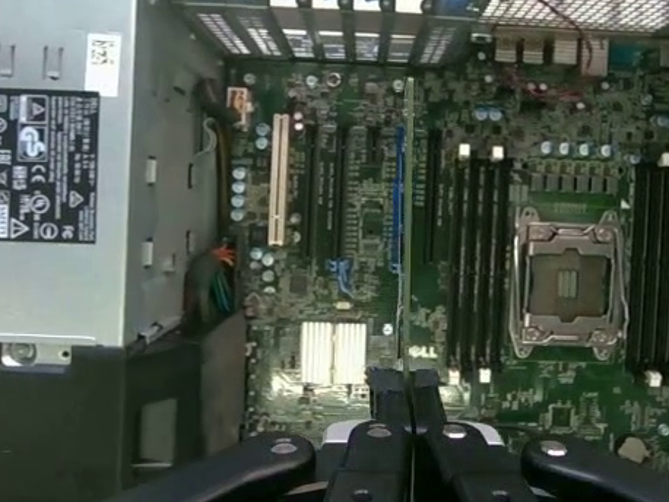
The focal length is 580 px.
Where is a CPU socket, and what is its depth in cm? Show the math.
Location: (567, 285)
Edge pixels: (565, 345), (570, 224)
Apparent size = sqrt((570 - 565)^2 + (345 - 224)^2) = 121 px
Actual size ≈ 8.2 cm
Distance = focal length * actual size / apparent size = 580 * 8.2 / 121 = 39.3 cm
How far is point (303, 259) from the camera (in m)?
0.388
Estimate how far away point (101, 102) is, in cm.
24.0
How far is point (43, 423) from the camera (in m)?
0.238
